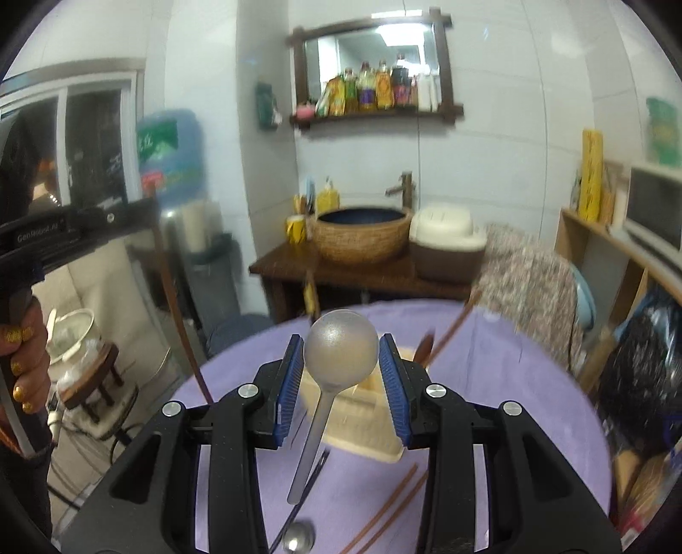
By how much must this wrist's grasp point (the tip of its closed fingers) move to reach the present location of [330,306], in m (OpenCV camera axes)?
(-0.048, 0.105, 1.043)

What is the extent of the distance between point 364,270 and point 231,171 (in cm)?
62.5

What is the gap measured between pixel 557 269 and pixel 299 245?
1.011 m

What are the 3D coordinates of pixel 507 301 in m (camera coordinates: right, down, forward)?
(0.482, 0.076, 0.652)

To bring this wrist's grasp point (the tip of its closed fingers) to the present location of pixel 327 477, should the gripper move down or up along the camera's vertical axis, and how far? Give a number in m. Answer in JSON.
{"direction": "down", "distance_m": 0.234}

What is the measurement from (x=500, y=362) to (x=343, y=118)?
3.516ft

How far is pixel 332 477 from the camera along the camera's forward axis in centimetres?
27.4

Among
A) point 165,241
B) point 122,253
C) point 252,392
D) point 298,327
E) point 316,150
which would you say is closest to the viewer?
point 252,392

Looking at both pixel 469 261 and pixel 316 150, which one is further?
pixel 316 150

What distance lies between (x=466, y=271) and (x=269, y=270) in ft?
2.191

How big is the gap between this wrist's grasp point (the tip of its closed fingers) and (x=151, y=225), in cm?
14.3

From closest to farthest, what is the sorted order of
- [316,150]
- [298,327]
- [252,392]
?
1. [252,392]
2. [298,327]
3. [316,150]

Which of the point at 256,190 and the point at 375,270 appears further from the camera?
the point at 256,190

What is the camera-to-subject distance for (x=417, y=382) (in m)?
0.085

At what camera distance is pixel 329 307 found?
3.849 feet

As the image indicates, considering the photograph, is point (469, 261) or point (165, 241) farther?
point (165, 241)

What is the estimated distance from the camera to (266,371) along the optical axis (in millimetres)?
91

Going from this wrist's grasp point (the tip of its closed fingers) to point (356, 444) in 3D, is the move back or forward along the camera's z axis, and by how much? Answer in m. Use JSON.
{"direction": "forward", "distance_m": 0.177}

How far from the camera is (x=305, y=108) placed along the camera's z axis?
3.220 ft

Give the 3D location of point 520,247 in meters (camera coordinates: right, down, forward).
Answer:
(0.537, -0.083, 0.653)

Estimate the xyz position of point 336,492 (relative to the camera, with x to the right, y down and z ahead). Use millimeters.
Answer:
(-6, 280, 252)

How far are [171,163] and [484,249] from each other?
3.524ft

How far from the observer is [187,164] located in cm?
80.6

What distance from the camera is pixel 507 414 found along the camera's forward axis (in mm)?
61

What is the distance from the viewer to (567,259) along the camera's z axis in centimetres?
89.9

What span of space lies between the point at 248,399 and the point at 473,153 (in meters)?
1.175

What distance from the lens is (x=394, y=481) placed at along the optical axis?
259 mm
